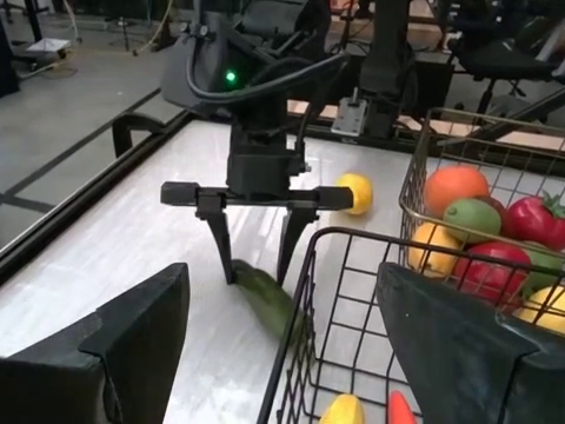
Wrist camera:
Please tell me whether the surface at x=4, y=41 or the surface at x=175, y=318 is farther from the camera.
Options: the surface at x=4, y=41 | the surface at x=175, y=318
the surface at x=4, y=41
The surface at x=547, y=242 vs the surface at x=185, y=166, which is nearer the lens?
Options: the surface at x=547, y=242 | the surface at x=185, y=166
the surface at x=547, y=242
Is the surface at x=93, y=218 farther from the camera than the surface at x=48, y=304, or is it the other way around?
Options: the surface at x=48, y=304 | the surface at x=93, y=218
the surface at x=93, y=218
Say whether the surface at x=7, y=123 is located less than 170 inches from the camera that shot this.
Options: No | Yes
Yes
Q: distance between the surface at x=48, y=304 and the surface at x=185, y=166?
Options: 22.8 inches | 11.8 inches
11.8 inches
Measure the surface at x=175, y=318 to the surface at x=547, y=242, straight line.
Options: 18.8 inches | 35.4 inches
18.8 inches
